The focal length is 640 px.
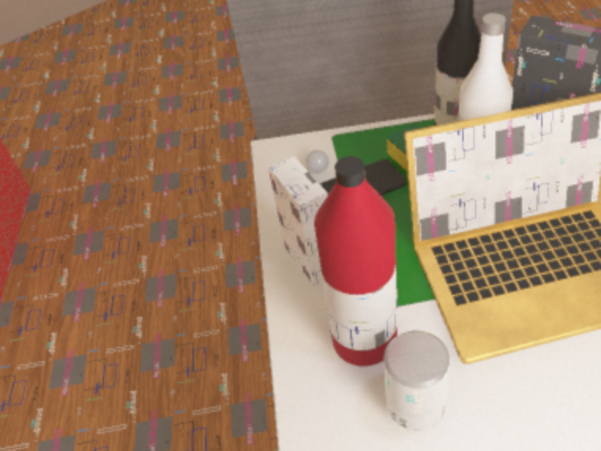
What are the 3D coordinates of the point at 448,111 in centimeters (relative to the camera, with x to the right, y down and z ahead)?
(24.9, -19.2, 104.2)

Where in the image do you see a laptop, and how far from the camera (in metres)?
(524,229), 0.935 metres

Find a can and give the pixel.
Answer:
(417, 379)

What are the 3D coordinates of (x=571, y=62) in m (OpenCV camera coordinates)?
(0.404, -0.243, 0.903)

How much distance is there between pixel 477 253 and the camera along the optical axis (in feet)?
3.004

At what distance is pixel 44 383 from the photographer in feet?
5.800

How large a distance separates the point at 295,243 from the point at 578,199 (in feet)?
1.439

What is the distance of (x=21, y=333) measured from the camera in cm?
189.3

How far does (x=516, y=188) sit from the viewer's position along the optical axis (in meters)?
0.910

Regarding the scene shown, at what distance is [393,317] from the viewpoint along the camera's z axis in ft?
2.586

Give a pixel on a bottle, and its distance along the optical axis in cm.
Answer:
[357,265], 67.9 cm

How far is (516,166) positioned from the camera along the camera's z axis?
2.919 ft

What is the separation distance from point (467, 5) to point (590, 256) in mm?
414

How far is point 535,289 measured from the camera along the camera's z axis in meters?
0.859

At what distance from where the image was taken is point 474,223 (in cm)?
93.2

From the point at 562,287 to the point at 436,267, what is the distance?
179mm
